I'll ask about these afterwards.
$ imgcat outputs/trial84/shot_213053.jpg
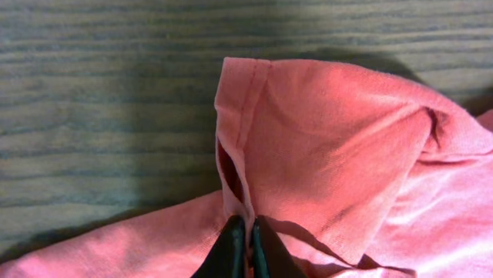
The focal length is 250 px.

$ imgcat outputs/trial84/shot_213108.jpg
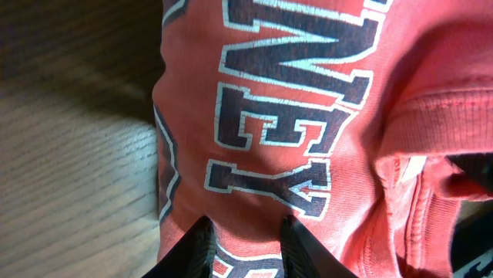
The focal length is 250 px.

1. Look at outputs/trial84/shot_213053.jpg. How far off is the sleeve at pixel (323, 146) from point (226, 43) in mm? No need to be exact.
roughly 63 mm
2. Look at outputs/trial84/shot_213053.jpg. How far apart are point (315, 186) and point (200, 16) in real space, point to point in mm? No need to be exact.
roughly 90 mm
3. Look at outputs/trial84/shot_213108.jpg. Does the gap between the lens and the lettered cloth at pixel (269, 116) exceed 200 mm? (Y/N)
N
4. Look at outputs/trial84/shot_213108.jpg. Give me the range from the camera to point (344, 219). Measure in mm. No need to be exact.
roughly 101 mm
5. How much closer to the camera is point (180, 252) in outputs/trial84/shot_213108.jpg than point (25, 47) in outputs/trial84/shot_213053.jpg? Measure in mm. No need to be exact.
36 mm
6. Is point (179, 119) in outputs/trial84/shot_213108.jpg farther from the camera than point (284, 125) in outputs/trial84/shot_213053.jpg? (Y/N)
N
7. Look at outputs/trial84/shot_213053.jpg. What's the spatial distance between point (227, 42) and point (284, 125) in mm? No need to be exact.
roughly 44 mm
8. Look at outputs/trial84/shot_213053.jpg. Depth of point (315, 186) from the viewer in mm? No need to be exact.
roughly 110 mm
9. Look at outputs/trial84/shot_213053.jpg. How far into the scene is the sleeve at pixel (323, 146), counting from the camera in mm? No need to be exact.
roughly 110 mm
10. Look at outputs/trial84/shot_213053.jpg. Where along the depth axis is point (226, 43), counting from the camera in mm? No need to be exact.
roughly 110 mm
